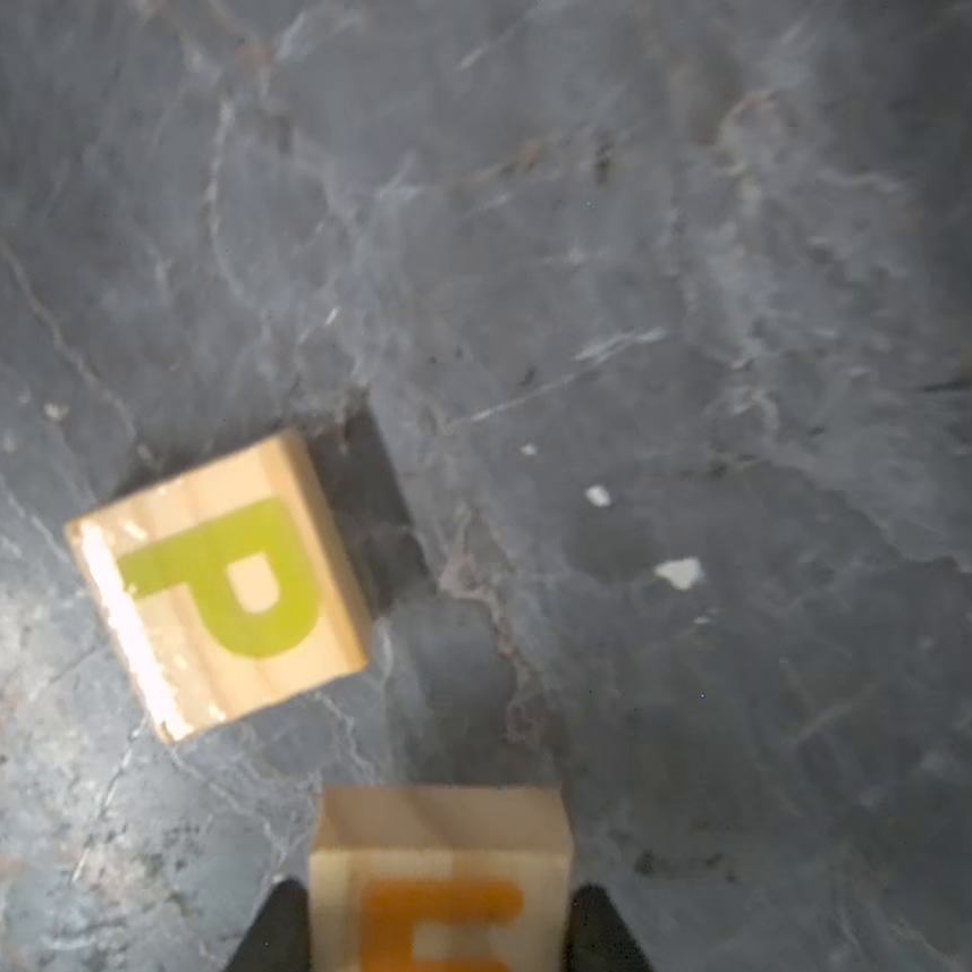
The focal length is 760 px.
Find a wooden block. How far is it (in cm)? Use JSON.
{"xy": [439, 870], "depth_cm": 8.3}
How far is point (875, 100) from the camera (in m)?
0.100
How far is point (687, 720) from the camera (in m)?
0.115
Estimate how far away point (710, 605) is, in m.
0.112
